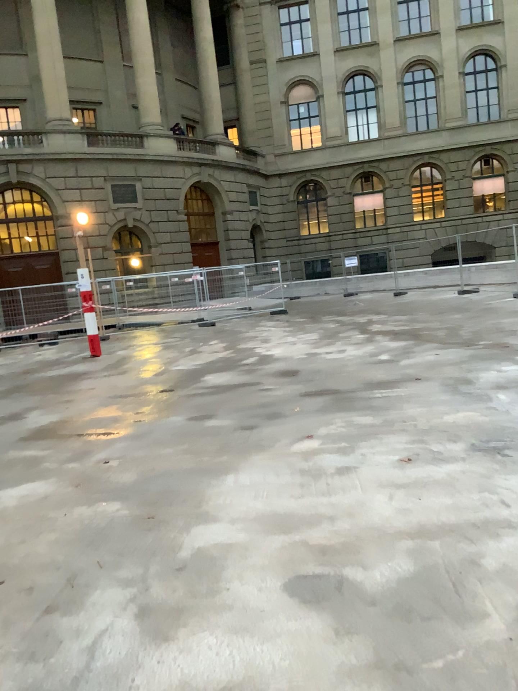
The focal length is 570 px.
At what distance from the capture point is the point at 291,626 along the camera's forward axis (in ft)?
6.79

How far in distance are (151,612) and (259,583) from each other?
445 millimetres

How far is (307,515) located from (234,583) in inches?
27.3

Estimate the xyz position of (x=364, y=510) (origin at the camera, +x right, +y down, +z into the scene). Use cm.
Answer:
(55, 89, 297)

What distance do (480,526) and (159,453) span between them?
2508mm

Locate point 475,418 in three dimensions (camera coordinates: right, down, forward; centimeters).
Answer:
(170, 63, 449)

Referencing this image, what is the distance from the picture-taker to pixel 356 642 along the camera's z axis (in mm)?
1944

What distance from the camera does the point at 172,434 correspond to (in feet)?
16.2

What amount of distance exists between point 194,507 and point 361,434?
1.65m

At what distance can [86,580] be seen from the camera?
255 cm

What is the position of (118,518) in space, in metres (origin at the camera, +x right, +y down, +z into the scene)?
(-0.77, 1.00, 3.19)

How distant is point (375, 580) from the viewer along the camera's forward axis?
2297 millimetres

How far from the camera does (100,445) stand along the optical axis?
15.8ft

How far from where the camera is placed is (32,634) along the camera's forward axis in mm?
2199

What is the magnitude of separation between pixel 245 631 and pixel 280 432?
8.75ft

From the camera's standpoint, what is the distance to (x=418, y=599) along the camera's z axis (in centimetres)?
214

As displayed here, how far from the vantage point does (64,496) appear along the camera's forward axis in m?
3.63
